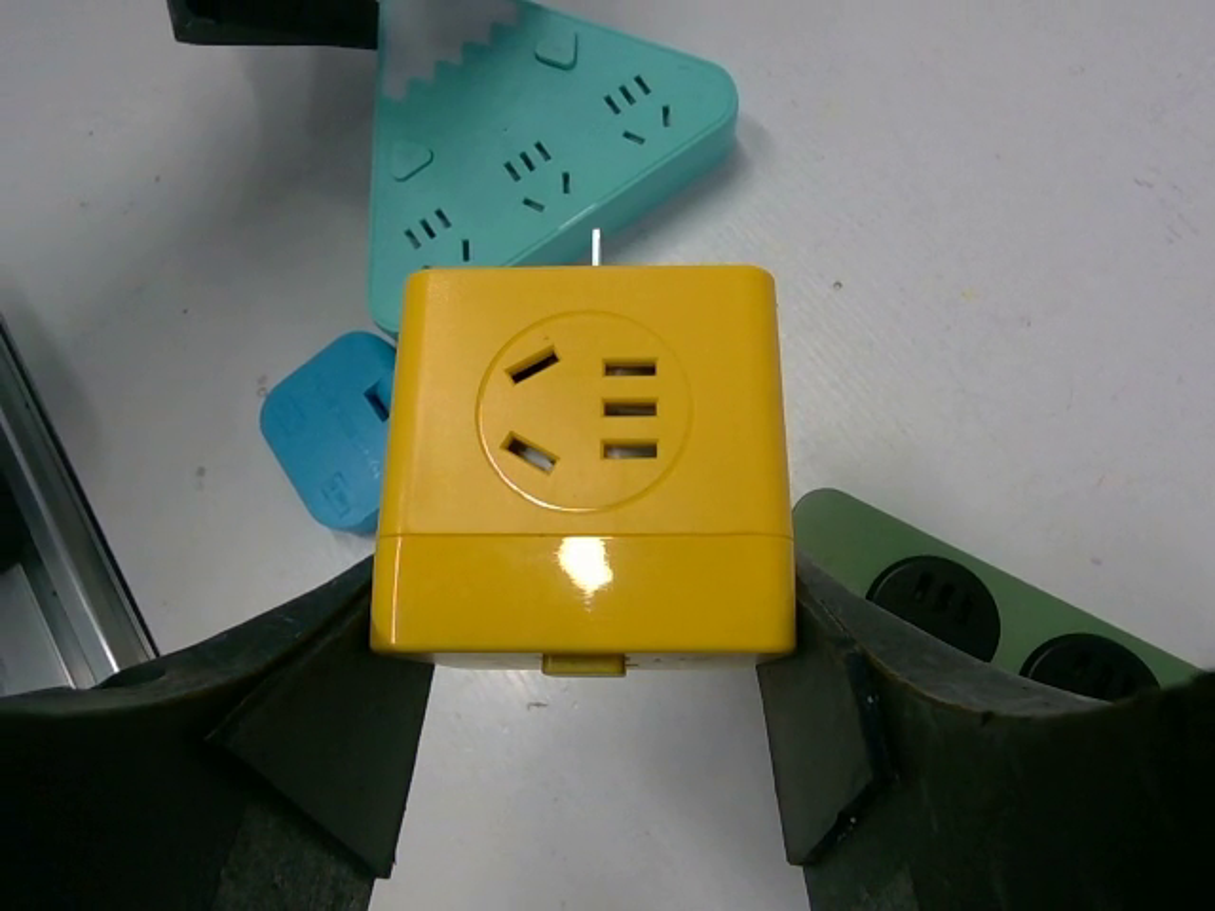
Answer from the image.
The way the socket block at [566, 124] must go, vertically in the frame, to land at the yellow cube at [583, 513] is down.
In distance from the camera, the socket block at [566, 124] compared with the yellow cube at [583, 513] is farther.
